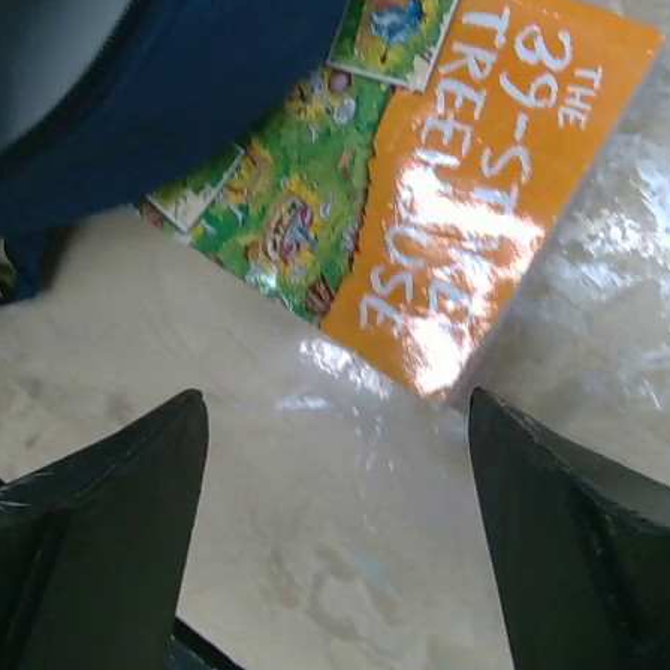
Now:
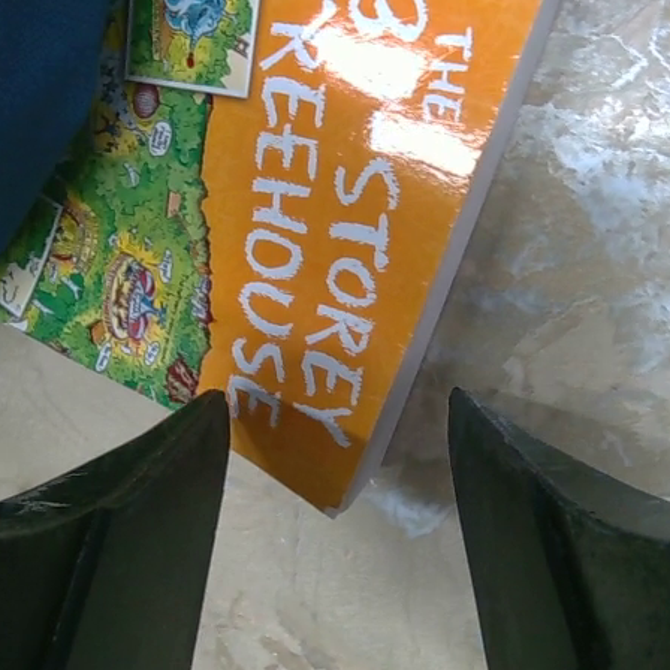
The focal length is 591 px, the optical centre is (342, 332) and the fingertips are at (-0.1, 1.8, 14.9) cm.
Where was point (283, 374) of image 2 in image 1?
[412, 296]
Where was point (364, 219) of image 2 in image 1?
[500, 187]
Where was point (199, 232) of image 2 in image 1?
[362, 183]
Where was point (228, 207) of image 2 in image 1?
[390, 167]
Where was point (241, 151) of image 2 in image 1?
[410, 128]
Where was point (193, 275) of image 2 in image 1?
[349, 215]
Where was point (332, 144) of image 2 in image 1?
[484, 132]
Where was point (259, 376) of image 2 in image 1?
[390, 296]
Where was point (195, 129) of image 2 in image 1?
[375, 107]
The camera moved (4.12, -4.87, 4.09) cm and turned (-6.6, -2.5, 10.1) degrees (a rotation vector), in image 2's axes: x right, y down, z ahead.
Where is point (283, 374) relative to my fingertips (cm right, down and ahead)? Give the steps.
Same point in image 1: (412, 296)
Lens distortion: small
With the camera's turn undone = (412, 296) rotated by (6.6, 2.5, -10.1) degrees = (426, 212)
Parallax in y = 212 − 374 = -162 px
Pixels from centre = 212 − 332 = -120 px
Depth = (focal length × move down − pixels from centre × move ahead) ÷ parallax = (591 × (-4.87) − (-120) × 4.09) ÷ (-162) = (-2878.17 − (-490.8)) ÷ (-162) = -2387.37 ÷ (-162) = 14.7 cm
Right of the camera = (x − centre x) × depth ÷ focal length = (283 − 342) × 14.7 ÷ 591 = -1.5 cm
Down from the camera = (y − centre y) × depth ÷ focal length = (374 − 332) × 14.7 ÷ 591 = 1.0 cm
From the fingertips = (right, down, depth) − fingertips = (-1.5, 1.0, 14.7) − (-0.1, 1.8, 14.9) = (-1.4, -0.8, -0.2) cm
Between the fingers? yes
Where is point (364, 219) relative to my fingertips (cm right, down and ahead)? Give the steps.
Same point in image 1: (500, 187)
Lens distortion: small
With the camera's turn undone = (500, 187) rotated by (6.6, 2.5, -10.1) degrees = (499, 81)
Parallax in y = 81 − 219 = -138 px
Pixels from centre = 81 − 332 = -251 px
Depth = (focal length × move down − pixels from centre × move ahead) ÷ parallax = (591 × (-4.87) − (-251) × 4.09) ÷ (-138) = (-2878.17 − (-1026.59)) ÷ (-138) = -1851.58 ÷ (-138) = 13.4 cm
Right of the camera = (x − centre x) × depth ÷ focal length = (364 − 342) × 13.4 ÷ 591 = 0.5 cm
Down from the camera = (y − centre y) × depth ÷ focal length = (219 − 332) × 13.4 ÷ 591 = -2.6 cm
From the fingertips = (right, down, depth) − fingertips = (0.5, -2.6, 13.4) − (-0.1, 1.8, 14.9) = (0.6, -4.4, -1.5) cm
Between the fingers? no
